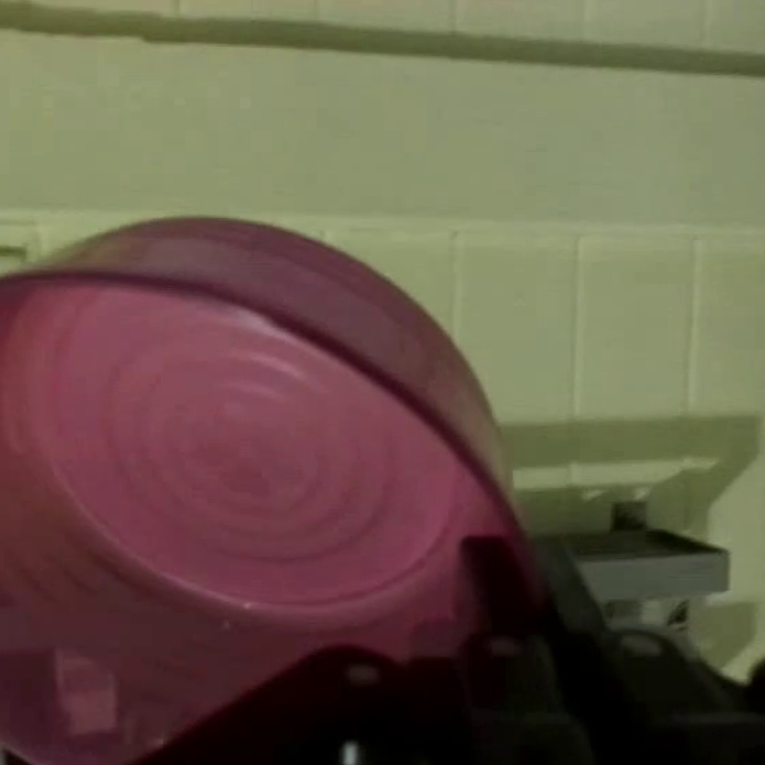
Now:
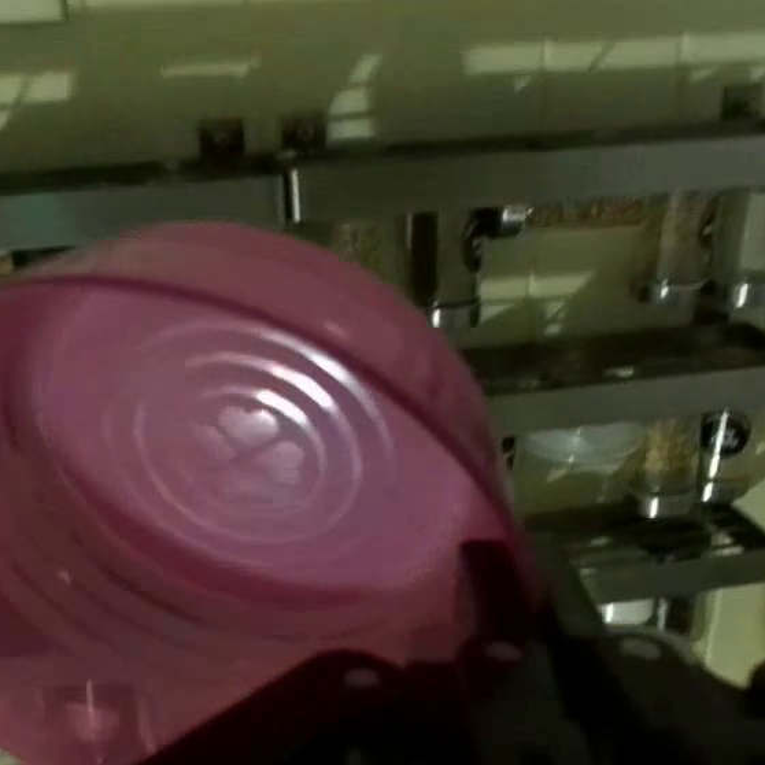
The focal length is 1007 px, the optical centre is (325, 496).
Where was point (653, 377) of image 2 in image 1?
out of view
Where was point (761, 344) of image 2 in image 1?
hidden
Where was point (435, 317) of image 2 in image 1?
hidden
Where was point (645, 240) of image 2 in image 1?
hidden
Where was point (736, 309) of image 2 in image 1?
hidden
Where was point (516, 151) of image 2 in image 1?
hidden
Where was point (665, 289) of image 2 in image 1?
hidden
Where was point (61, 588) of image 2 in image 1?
moved
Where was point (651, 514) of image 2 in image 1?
out of view
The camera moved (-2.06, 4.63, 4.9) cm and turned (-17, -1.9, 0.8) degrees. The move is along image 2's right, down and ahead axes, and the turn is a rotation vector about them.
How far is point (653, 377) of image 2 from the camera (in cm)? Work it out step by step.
Match in image 1: out of view, so can't triangulate
Estimated depth ≈ 59.3 cm
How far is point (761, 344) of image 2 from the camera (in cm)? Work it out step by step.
Match in image 1: hidden, so can't triangulate
Estimated depth ≈ 62.6 cm
